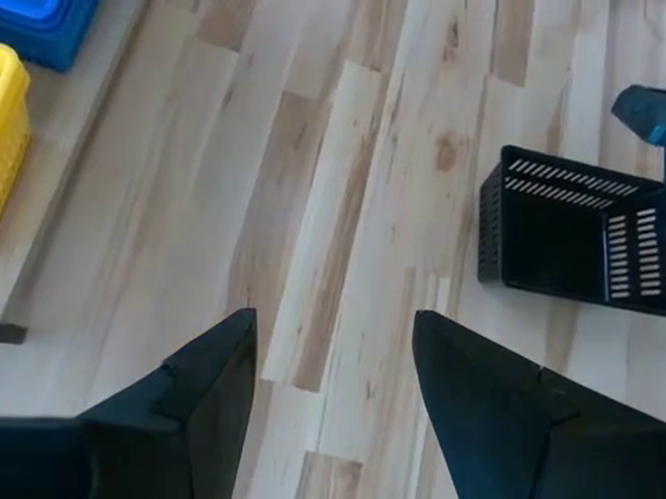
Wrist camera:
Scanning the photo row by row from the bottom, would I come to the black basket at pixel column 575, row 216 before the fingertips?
No.
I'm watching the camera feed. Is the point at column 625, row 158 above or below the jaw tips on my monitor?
The point at column 625, row 158 appears above the jaw tips in the picture.
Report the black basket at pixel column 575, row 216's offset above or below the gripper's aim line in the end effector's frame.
Shift 55 mm down.
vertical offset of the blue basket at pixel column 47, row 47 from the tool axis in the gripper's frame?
Moving 80 mm up aligns it.
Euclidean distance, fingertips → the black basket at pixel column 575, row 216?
I estimate 398 mm.
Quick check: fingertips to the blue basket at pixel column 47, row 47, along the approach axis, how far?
186 mm.
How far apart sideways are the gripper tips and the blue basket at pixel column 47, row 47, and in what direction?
About 158 mm left, I think.
